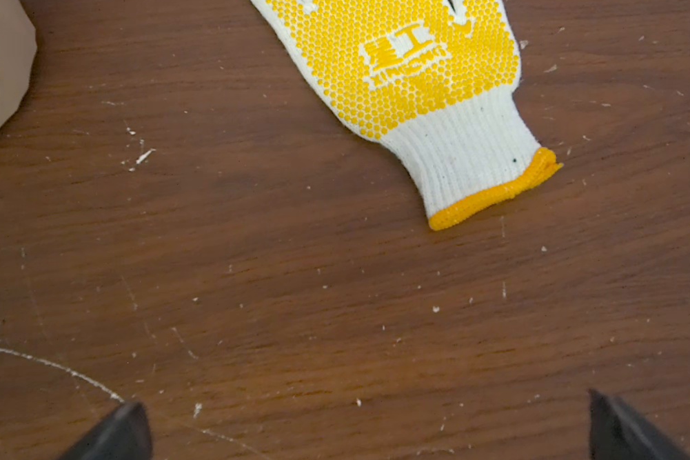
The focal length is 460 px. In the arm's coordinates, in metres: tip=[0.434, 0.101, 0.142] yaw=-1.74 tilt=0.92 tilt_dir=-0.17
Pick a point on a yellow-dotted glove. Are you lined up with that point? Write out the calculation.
Yellow-dotted glove: at (406, 60)
Where the gripper would land if it went straight down: (355, 417)
Offset right in the image: about 0.027 m
Offset up in the image: about 0.170 m
Image right, in the arm's axes = (cos(yaw), sin(yaw)) = (cos(-1.74), sin(-1.74)) = (-0.168, -0.986)
Image up, in the arm's axes = (-sin(yaw), cos(yaw)) = (0.986, -0.168)
Move = offset right * image right + offset up * image up = 0.027 * (-0.168, -0.986) + 0.170 * (0.986, -0.168) = (0.163, -0.055) m
Goal = tip + move = (0.434, 0.101) + (0.163, -0.055) = (0.597, 0.046) m
Length of the move = sqrt(0.163^2 + (-0.055)^2) = 0.172 m
Lined up (within 0.02 m)? 0.172 >= 0.02, so no
